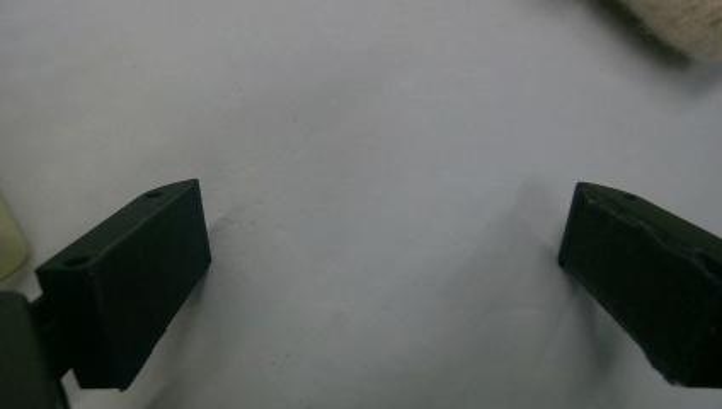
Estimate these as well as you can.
how about pixel (329, 236), is it farther than 20cm from the camera
A: No
B: Yes
Answer:
A
what is distance between the counter at (358, 103) and pixel (426, 195)
Report lengths in centimeters. Round it.
Answer:
4cm
Tell me the distance from the viewpoint to pixel (131, 280).
A: 12cm
B: 6cm
Answer:
B
what depth is pixel (222, 155) at
A: 6cm
B: 11cm
Answer:
B
Determine whether the counter at (358, 103) is located at a distance greater than 5.6cm from the camera.
A: No
B: Yes
Answer:
B
